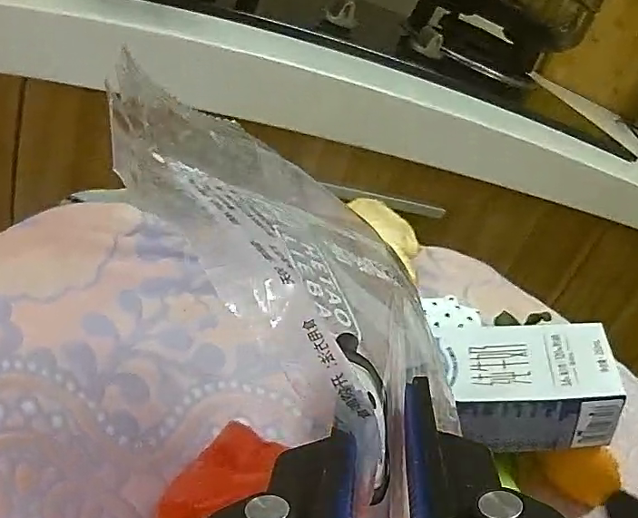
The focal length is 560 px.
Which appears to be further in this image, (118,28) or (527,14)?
(527,14)

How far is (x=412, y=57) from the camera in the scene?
521 mm

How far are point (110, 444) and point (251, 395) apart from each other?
78 mm

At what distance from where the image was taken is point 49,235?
0.30 meters

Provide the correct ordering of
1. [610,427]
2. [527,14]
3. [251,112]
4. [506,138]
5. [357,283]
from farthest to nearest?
[527,14]
[506,138]
[251,112]
[610,427]
[357,283]

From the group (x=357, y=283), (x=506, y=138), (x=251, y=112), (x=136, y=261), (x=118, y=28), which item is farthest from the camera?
(x=506, y=138)

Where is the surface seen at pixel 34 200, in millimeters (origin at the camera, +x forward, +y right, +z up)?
(415, -234, 47)

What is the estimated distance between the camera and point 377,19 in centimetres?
67.5

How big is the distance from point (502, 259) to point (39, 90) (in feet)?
1.54

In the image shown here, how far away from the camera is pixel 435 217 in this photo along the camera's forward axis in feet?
1.65

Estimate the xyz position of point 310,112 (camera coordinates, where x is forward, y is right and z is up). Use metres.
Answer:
(0.413, -0.007, 0.110)

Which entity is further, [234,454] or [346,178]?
[346,178]

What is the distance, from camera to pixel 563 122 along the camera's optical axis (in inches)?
23.32

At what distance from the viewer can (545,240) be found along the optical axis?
0.57 meters

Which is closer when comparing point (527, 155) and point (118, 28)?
point (118, 28)

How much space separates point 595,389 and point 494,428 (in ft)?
0.17

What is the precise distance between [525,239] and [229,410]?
407 millimetres

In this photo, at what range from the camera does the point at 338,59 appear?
1.476 ft

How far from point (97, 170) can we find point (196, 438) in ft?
0.84

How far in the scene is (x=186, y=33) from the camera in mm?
367

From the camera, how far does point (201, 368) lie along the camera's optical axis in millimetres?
275

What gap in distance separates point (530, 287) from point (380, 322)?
1.799 feet

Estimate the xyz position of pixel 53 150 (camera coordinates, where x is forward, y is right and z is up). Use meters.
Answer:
(0.394, -0.208, 0.083)
